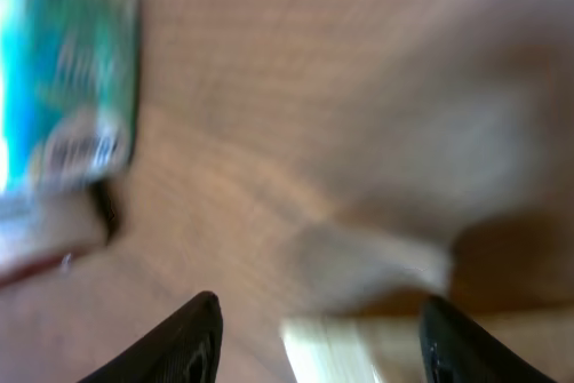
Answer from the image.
**How deep is the teal packet relative to the fingertips, in the gripper's pointing direction?
[A] 2.7 cm [B] 5.5 cm**
[B] 5.5 cm

**I need to point straight at the teal packet. How much left/right, how much up/down?
[A] right: 8.7 cm, up: 6.7 cm [B] right: 8.7 cm, down: 6.7 cm [C] left: 8.7 cm, down: 6.7 cm [D] left: 8.7 cm, up: 6.7 cm**
[D] left: 8.7 cm, up: 6.7 cm

